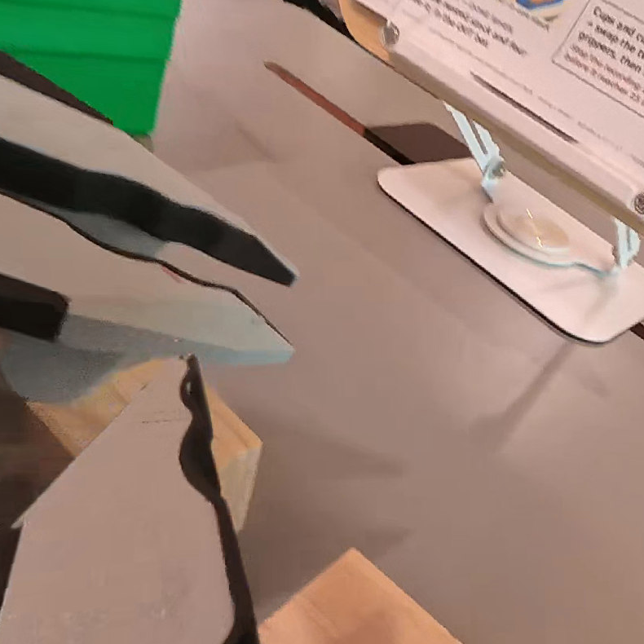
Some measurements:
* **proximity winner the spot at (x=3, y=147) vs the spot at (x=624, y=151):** The spot at (x=3, y=147).
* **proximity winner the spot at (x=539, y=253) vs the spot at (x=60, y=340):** The spot at (x=60, y=340).
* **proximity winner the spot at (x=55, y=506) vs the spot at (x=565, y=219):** The spot at (x=55, y=506).
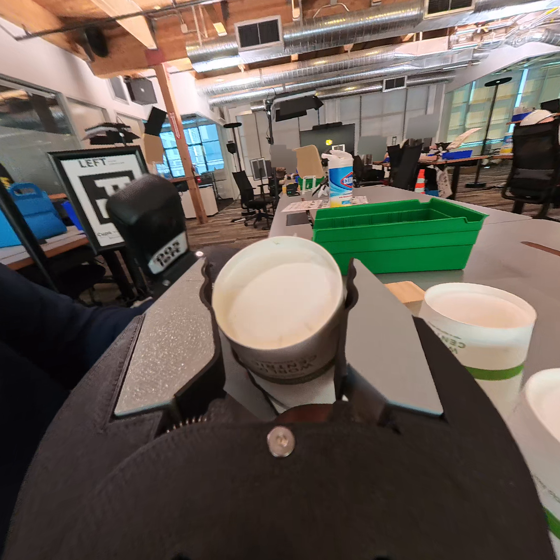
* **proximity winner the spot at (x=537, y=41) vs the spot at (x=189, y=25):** The spot at (x=189, y=25).
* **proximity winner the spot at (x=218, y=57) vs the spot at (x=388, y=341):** The spot at (x=388, y=341).
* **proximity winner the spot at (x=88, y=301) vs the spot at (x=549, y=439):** The spot at (x=549, y=439).
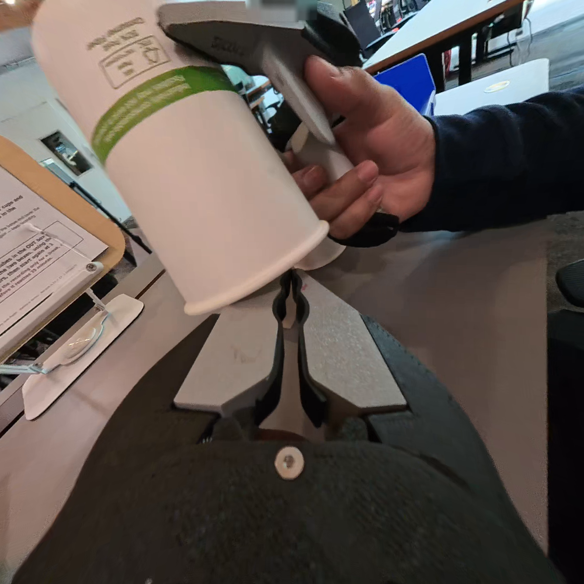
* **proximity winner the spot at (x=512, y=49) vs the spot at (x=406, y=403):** The spot at (x=406, y=403).
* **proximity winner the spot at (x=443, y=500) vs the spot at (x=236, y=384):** The spot at (x=443, y=500).
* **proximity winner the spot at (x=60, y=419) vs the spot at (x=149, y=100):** The spot at (x=149, y=100).
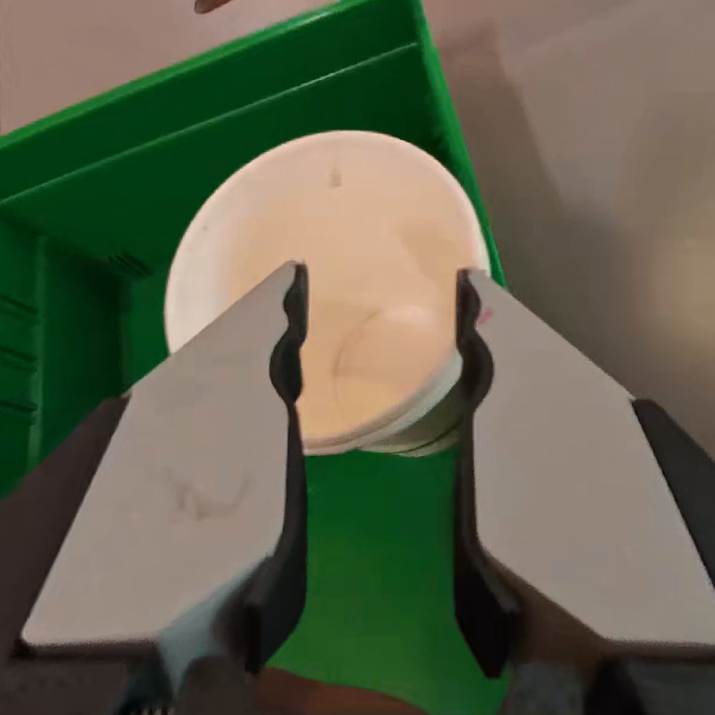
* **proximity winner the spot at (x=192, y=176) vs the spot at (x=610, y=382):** The spot at (x=610, y=382).
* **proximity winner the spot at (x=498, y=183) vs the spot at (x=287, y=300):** The spot at (x=287, y=300).
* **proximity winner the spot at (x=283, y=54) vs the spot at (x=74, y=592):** The spot at (x=74, y=592).
